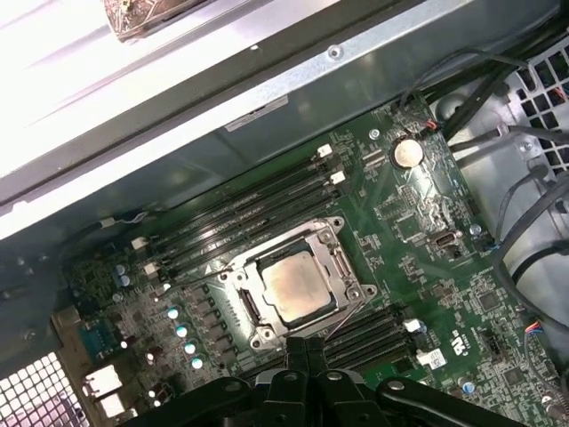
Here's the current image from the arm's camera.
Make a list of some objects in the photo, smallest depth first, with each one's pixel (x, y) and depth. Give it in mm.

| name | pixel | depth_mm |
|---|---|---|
| black cable | [561, 188] | 186 |
| black cable | [556, 137] | 234 |
| silver CPU processor | [300, 281] | 254 |
| black RAM slot | [388, 330] | 255 |
| black RAM slot | [363, 325] | 257 |
| black cable | [561, 248] | 258 |
| green motherboard | [367, 236] | 259 |
| black cable | [539, 172] | 262 |

